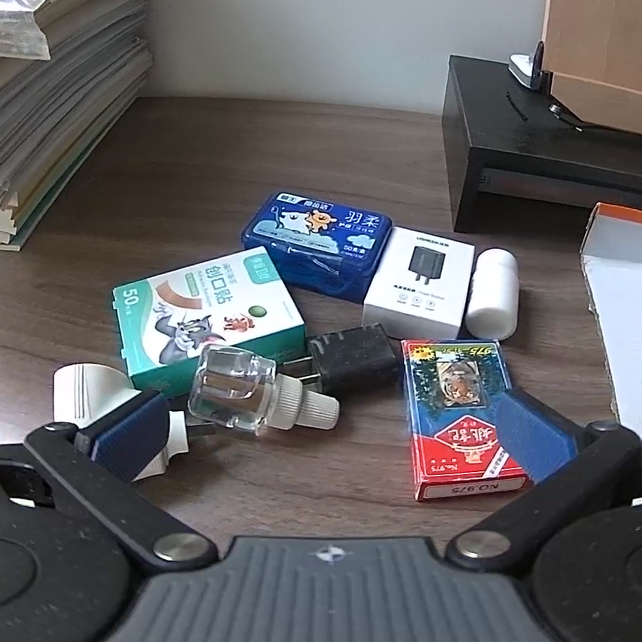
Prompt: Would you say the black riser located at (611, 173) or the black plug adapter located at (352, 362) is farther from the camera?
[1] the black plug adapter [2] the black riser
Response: [2] the black riser

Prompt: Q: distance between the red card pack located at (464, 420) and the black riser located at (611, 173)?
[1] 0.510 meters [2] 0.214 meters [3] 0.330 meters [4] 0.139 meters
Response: [2] 0.214 meters

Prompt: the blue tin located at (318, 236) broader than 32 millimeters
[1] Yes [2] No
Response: [1] Yes

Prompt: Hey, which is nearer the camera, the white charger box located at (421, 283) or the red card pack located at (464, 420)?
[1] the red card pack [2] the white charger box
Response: [1] the red card pack

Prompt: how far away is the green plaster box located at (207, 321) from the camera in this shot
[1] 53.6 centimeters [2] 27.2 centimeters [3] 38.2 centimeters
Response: [2] 27.2 centimeters

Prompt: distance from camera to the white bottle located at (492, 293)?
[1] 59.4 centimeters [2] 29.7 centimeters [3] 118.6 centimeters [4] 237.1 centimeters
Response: [2] 29.7 centimeters

